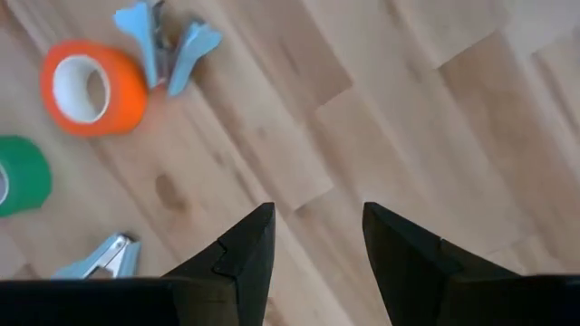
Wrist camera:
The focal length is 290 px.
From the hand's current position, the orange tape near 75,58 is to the left.
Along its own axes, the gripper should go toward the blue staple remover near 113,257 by fifteen centimetres to the left and nine centimetres down.
